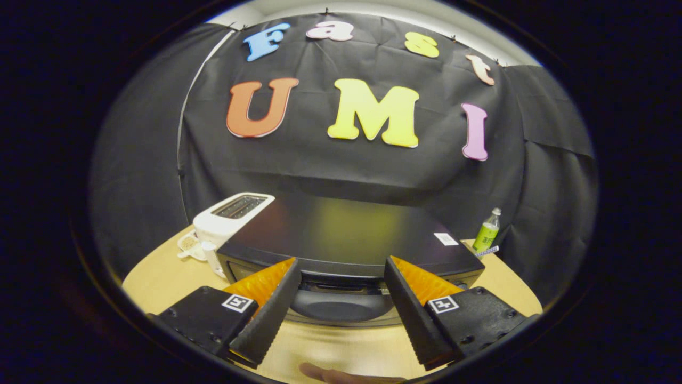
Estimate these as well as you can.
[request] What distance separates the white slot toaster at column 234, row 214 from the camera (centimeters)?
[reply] 29.1
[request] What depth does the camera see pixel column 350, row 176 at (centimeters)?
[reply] 60.6
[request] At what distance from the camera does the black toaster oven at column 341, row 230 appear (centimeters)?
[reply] 23.1
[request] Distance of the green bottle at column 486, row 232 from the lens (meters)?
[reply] 0.373
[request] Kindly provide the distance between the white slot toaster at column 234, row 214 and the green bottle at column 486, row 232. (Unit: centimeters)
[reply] 63.1
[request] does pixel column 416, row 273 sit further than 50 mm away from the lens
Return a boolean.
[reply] true
